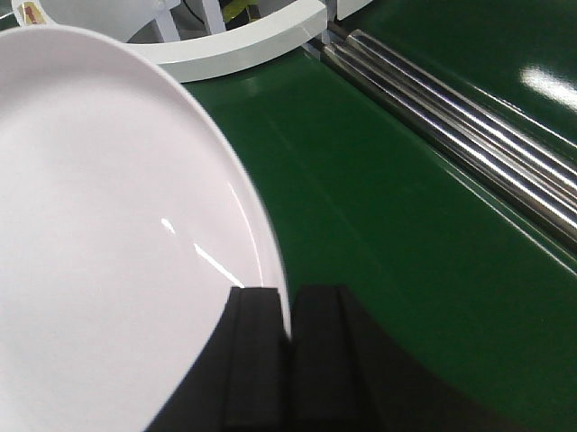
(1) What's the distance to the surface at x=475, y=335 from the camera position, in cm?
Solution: ~34.8 centimeters
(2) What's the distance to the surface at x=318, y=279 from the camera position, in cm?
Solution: ~39.1 centimeters
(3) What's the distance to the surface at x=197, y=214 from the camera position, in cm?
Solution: ~15.9 centimeters
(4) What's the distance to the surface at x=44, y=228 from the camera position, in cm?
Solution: ~17.6 centimeters
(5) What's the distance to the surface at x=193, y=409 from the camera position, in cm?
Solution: ~7.0 centimeters
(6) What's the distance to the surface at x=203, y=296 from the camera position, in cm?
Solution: ~15.7 centimeters
